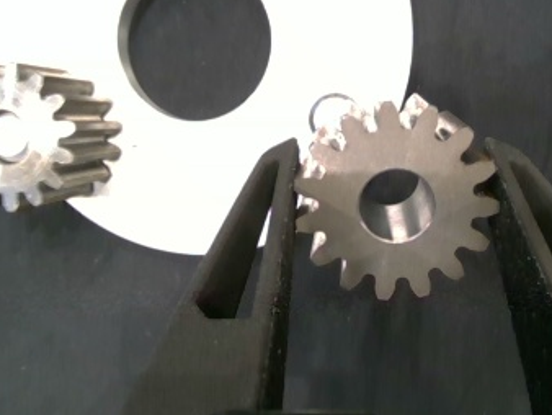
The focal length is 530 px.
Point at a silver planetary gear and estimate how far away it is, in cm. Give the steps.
Position in the image: (26, 133)
Edges: (26, 66), (26, 201)
Size in the image = 201 - 66 = 135 px
Actual size ≈ 3.9 cm
Depth = focal length × actual size / size in the image = 530 × 3.9 / 135 = 15.3 cm
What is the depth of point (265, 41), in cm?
17.4
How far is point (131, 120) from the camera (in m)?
0.174
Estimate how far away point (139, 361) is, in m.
0.192
